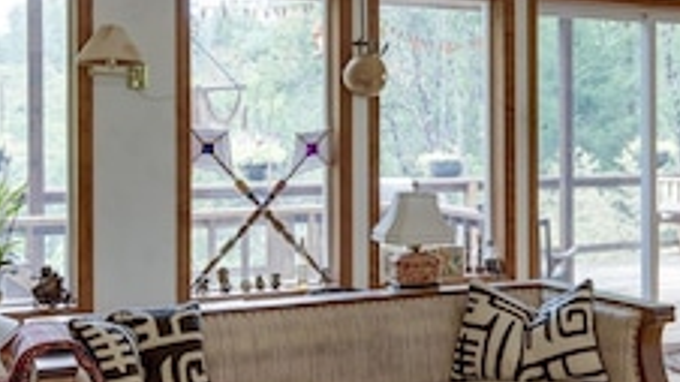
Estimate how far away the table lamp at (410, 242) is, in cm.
406.6
